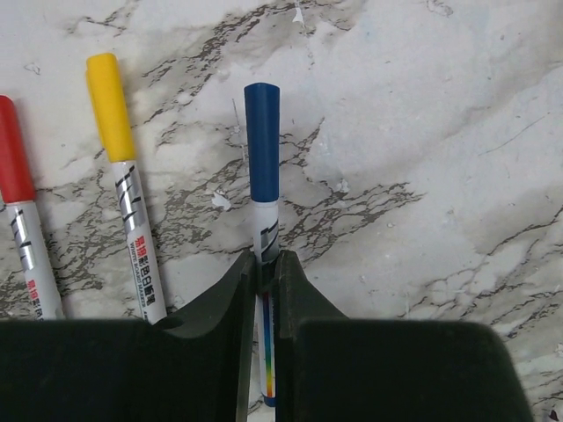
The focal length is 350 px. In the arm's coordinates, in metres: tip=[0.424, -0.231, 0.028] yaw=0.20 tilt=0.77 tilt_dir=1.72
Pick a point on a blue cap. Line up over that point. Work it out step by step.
Blue cap: at (260, 96)
Where the gripper would land: (268, 258)
Offset right in the picture ≈ -0.003 m
Offset up in the picture ≈ 0.063 m
Picture right, in the arm's axes = (cos(yaw), sin(yaw)) = (cos(0.20), sin(0.20)) = (0.980, 0.199)
Picture up, in the arm's axes = (-sin(yaw), cos(yaw)) = (-0.199, 0.980)
Move = offset right * picture right + offset up * picture up = -0.003 * (0.980, 0.199) + 0.063 * (-0.199, 0.980) = (-0.015, 0.061) m
New position = tip + move = (0.424, -0.231) + (-0.015, 0.061) = (0.409, -0.170) m
Length of the move = sqrt((-0.015)^2 + 0.061^2) = 0.063 m
Already lined up (within 0.02 m)? 0.063 >= 0.02, so no
